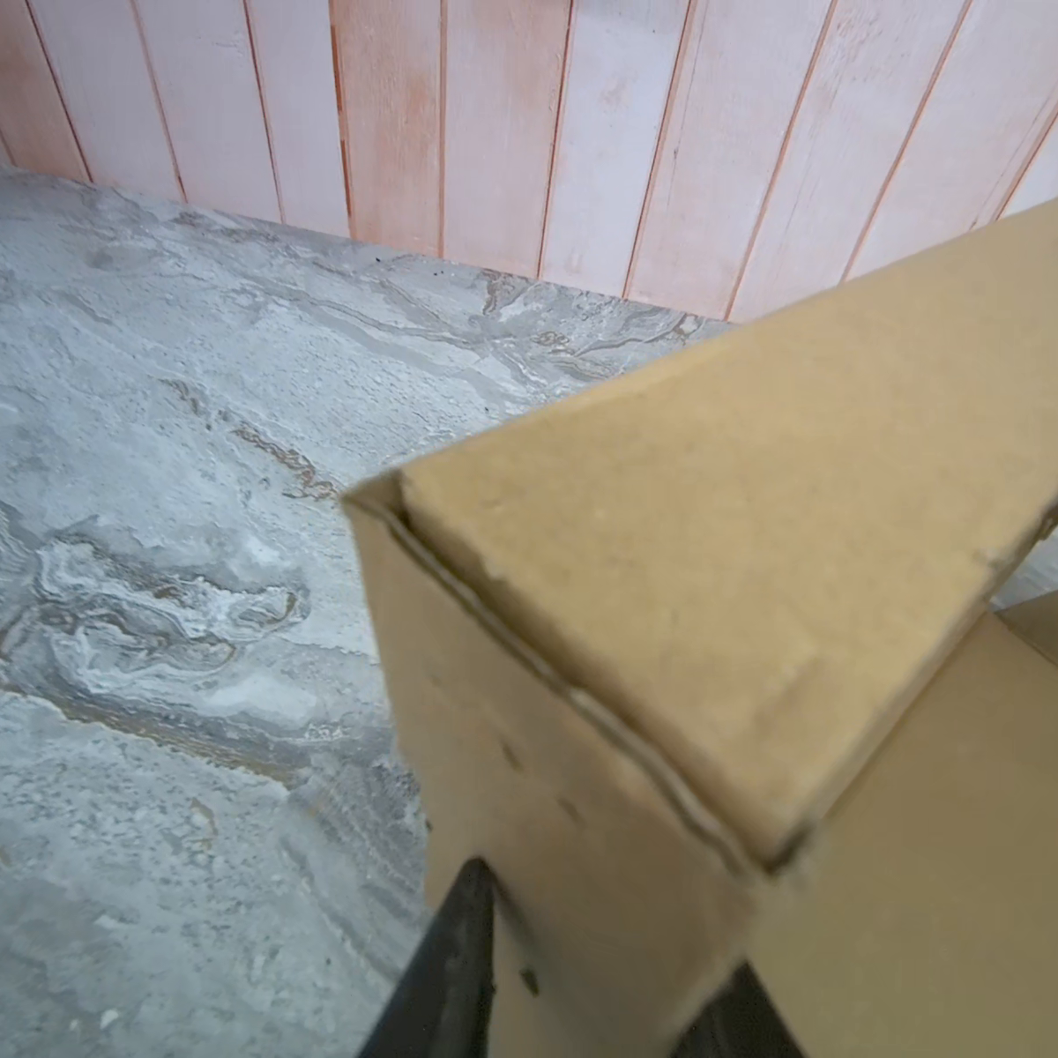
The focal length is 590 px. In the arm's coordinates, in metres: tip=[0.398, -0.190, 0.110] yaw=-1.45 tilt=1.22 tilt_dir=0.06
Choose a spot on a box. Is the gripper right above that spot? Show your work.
Box: at (681, 578)
Going straight down, the gripper lands at: (510, 998)
Offset right in the picture ~ 0.002 m
Offset up in the picture ~ 0.012 m
Picture right, in the arm's axes = (cos(yaw), sin(yaw)) = (cos(-1.45), sin(-1.45)) = (0.121, -0.993)
Picture up, in the arm's axes = (-sin(yaw), cos(yaw)) = (0.993, 0.121)
Move = offset right * picture right + offset up * picture up = 0.002 * (0.121, -0.993) + 0.012 * (0.993, 0.121) = (0.012, -0.001) m
Target = tip + move = (0.398, -0.190) + (0.012, -0.001) = (0.410, -0.191) m
Length of the move = sqrt(0.012**2 + (-0.001)**2) = 0.012 m
Lined up (within 0.02 m)? 0.012 < 0.02, so yes
